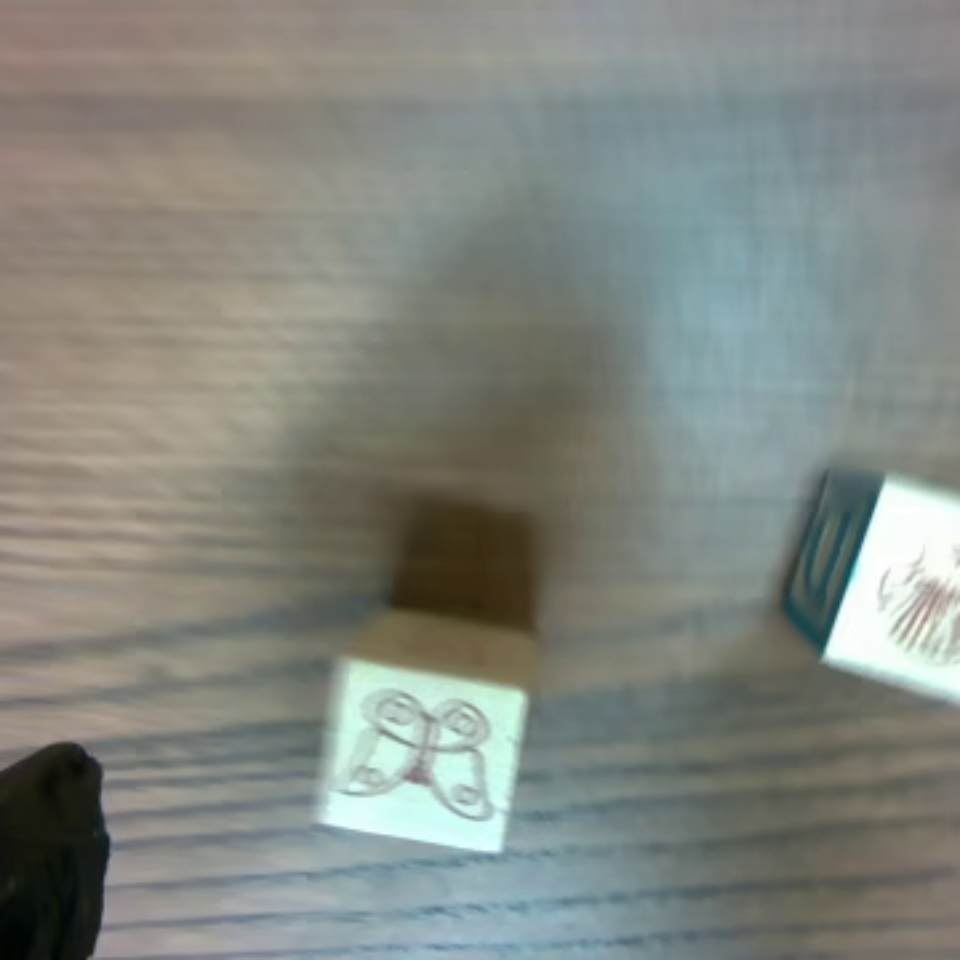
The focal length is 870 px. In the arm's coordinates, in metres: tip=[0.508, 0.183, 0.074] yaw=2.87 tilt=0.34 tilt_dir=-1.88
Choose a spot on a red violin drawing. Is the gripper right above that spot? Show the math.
Red violin drawing: at (417, 748)
Where the gripper would land: (552, 622)
Gap right in the picture ~ -0.021 m
Gap up in the picture ~ -0.013 m
Picture right, in the arm's axes = (cos(yaw), sin(yaw)) = (cos(2.87), sin(2.87)) = (-0.963, 0.268)
Picture up, in the arm's axes = (-sin(yaw), cos(yaw)) = (-0.268, -0.963)
Move = gap right * picture right + gap up * picture up = -0.021 * (-0.963, 0.268) + (-0.013) * (-0.268, -0.963) = (0.024, 0.007) m
Target = tip + move = (0.508, 0.183) + (0.024, 0.007) = (0.532, 0.190) m
Distance to move = sqrt(0.024**2 + 0.007**2) = 0.025 m
Lined up (within 0.02 m)? 0.025 >= 0.02, so no
